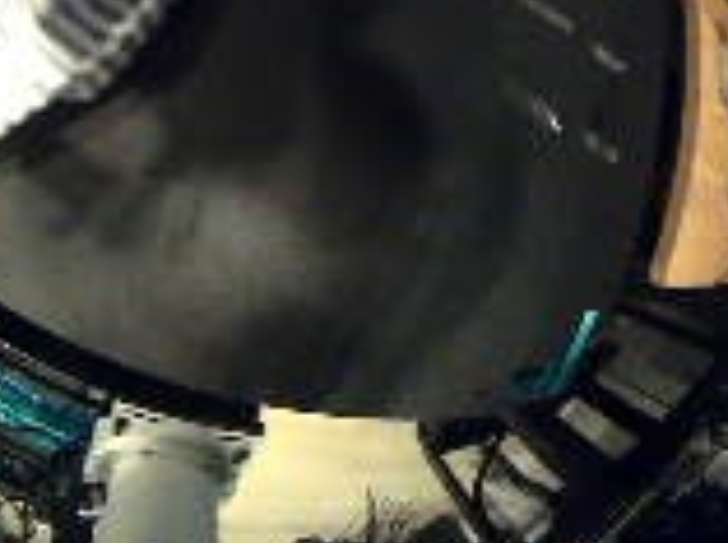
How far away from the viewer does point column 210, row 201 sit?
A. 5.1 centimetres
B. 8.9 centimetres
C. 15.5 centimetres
C
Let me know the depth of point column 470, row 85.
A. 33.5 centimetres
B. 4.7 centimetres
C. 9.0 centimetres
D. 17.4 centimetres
D
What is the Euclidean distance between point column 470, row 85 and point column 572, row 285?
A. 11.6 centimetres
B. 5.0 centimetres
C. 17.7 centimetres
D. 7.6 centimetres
C
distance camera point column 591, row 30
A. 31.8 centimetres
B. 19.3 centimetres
B
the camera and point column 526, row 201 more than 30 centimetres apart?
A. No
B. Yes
A
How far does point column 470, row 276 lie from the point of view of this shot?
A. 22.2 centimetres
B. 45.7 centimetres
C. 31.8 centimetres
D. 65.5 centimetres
A
